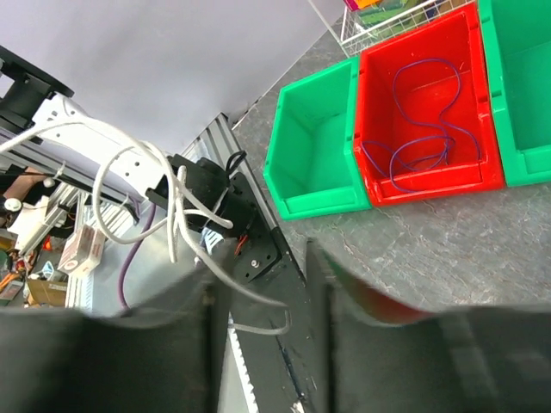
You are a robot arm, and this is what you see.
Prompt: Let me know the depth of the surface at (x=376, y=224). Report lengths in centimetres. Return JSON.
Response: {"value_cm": 37.4}

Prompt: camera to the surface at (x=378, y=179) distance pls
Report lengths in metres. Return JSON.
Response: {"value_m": 0.342}

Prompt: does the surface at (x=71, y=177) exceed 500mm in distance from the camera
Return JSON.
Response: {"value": true}

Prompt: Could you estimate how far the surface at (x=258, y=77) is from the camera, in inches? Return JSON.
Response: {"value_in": 27.5}

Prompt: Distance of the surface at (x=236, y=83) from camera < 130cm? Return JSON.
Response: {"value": true}

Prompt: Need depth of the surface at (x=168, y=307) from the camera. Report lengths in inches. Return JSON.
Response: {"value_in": 3.1}

